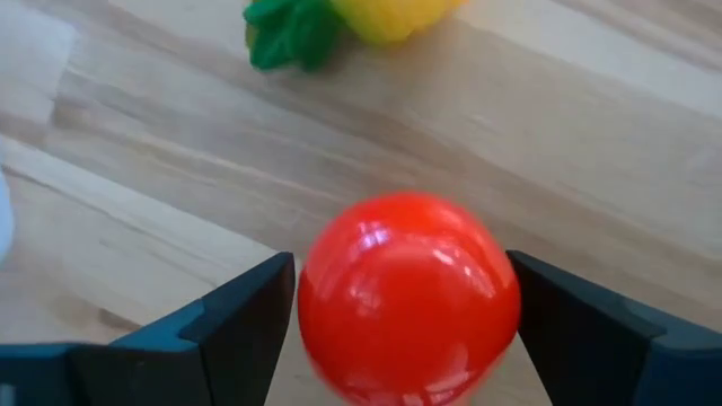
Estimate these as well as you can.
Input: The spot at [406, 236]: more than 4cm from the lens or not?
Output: yes
